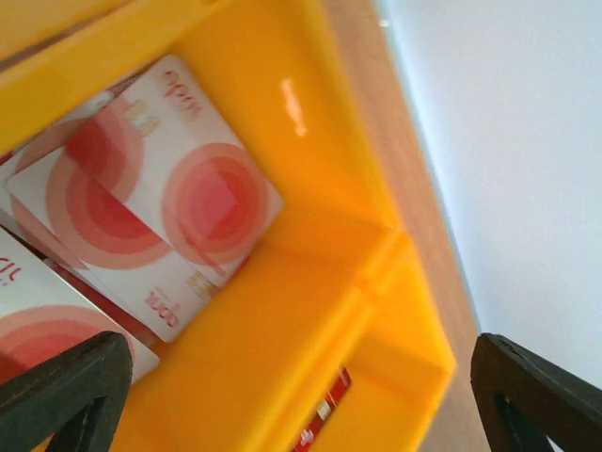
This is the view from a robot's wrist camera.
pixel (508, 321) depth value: 47.2 centimetres
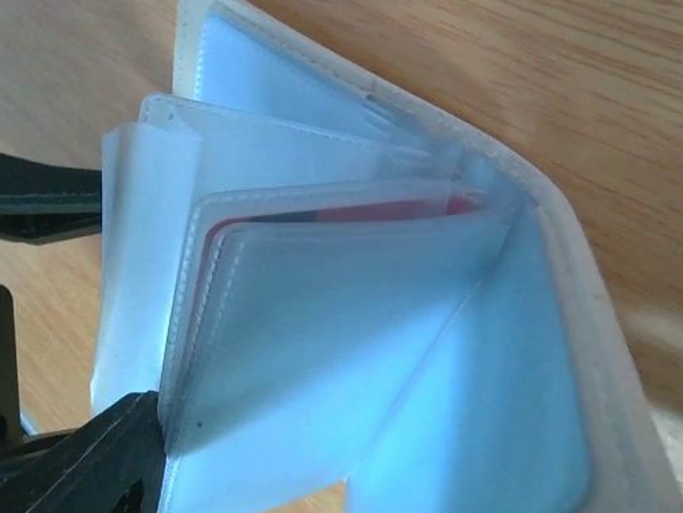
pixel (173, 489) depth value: 9.7 centimetres
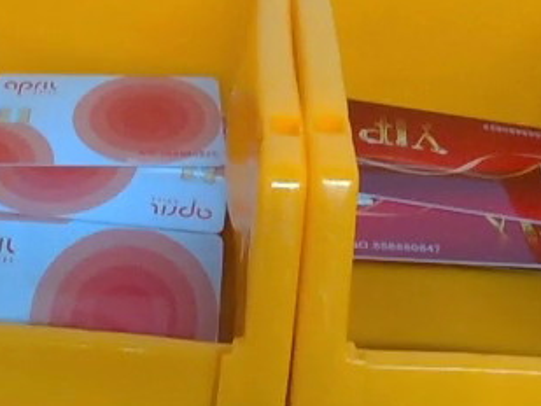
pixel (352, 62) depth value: 26.6 centimetres
